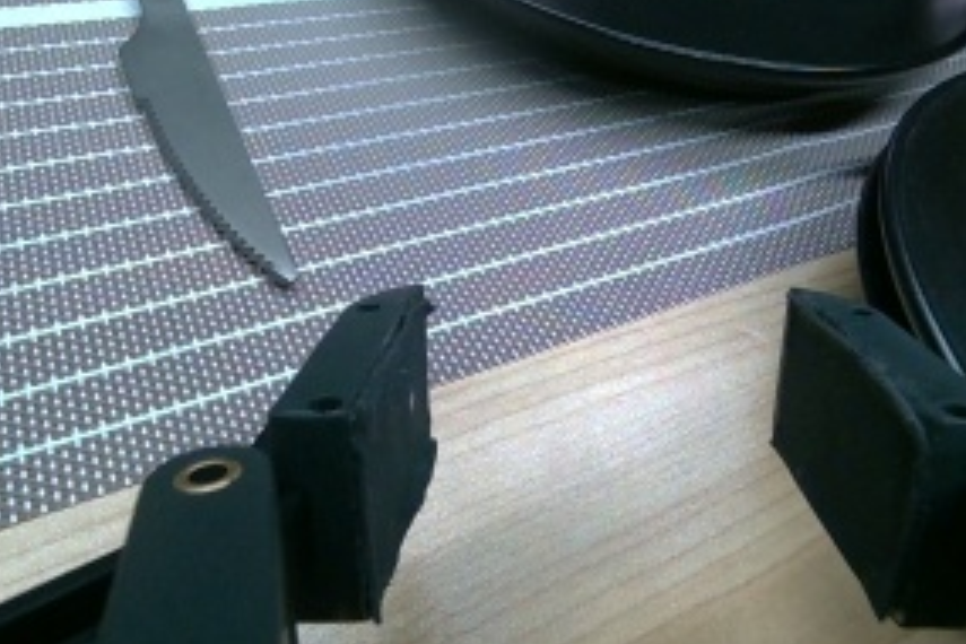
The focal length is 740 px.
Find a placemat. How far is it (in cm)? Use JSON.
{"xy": [510, 177], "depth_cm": 18.4}
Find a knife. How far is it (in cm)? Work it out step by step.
Position in the image: (171, 72)
Edges: (143, 111), (218, 80)
Apparent span = √((218 − 143)² + (111 − 80)²) = 81 px
True span ≈ 2.0 cm
Distance = focal length × true span ÷ apparent span = 740 × 2.0 ÷ 81 = 18.3 cm
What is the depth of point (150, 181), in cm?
16.4
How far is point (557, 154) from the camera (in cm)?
19.5
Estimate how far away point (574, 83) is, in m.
0.219
